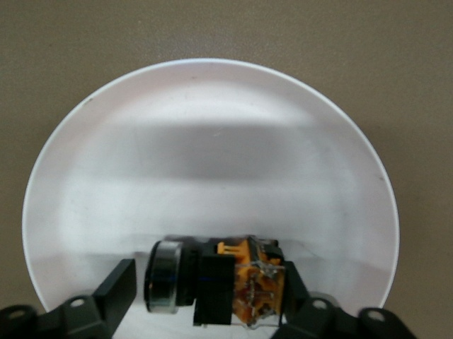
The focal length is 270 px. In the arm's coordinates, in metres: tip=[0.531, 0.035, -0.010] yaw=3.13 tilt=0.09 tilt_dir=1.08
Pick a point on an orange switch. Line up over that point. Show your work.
Orange switch: at (216, 286)
Spot straight below the gripper: (210, 270)
Error right in the picture ≈ 0.007 m
Error up in the picture ≈ 0.012 m, after correcting for the viewing angle (in raw pixels, the point is below the landing spot)
Picture right, in the arm's axes = (cos(yaw), sin(yaw)) = (cos(3.13), sin(3.13)) = (-1.000, 0.012)
Picture up, in the arm's axes = (-sin(yaw), cos(yaw)) = (-0.012, -1.000)
Move = error right * picture right + error up * picture up = 0.007 * (-1.000, 0.012) + 0.012 * (-0.012, -1.000) = (-0.007, -0.012) m
Target = tip + move = (0.531, 0.035) + (-0.007, -0.012) = (0.524, 0.023) m
Distance to move = sqrt((-0.007)^2 + (-0.012)^2) = 0.014 m
Lined up to begin with (within 0.02 m)? 0.014 < 0.02, so yes
